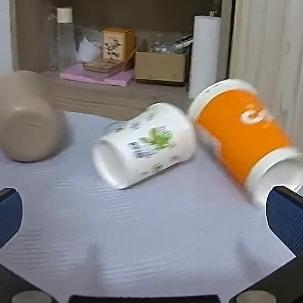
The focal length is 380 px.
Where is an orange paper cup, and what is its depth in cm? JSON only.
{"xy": [244, 140], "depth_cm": 34.7}
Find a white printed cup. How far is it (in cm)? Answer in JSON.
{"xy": [145, 145], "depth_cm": 34.3}
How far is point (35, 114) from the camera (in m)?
0.367
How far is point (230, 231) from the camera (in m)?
0.301
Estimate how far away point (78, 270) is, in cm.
25.4
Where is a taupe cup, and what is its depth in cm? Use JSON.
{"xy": [28, 124], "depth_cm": 36.7}
